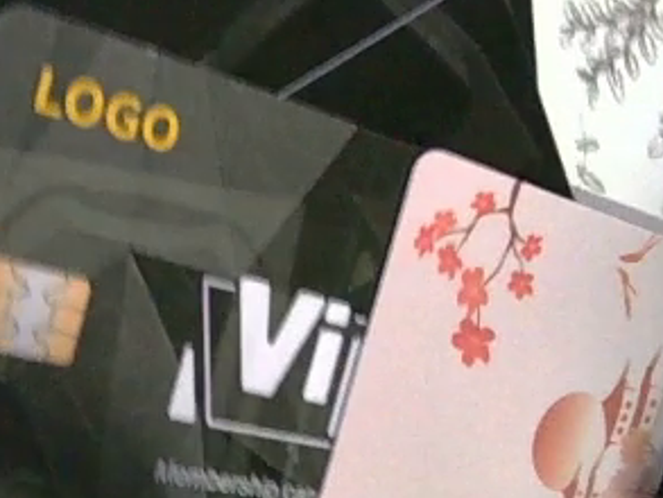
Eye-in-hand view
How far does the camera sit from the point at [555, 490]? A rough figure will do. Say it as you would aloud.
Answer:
thirteen centimetres
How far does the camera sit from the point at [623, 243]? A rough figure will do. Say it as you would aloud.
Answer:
thirteen centimetres
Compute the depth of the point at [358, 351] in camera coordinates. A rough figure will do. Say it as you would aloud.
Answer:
eleven centimetres
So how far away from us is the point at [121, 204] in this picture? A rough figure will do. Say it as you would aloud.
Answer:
nine centimetres
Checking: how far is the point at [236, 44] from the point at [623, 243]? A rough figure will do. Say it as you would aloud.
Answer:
six centimetres
